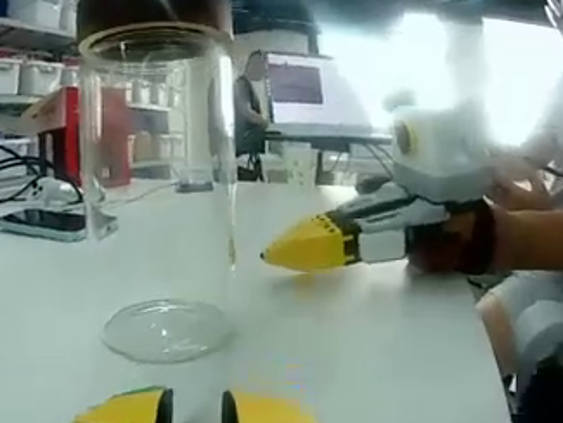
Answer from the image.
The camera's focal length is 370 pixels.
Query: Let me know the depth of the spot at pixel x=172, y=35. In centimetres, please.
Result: 13.2 centimetres
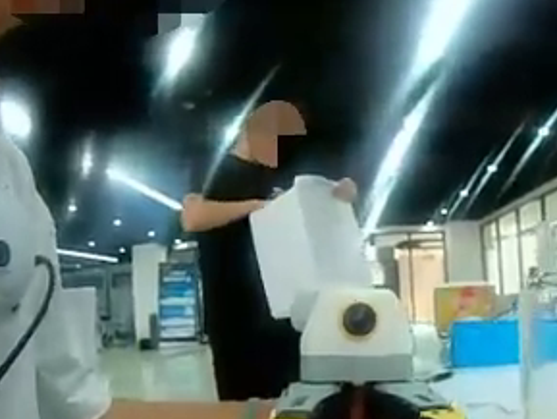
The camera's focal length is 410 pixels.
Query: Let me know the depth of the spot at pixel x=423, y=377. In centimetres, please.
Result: 58.4 centimetres
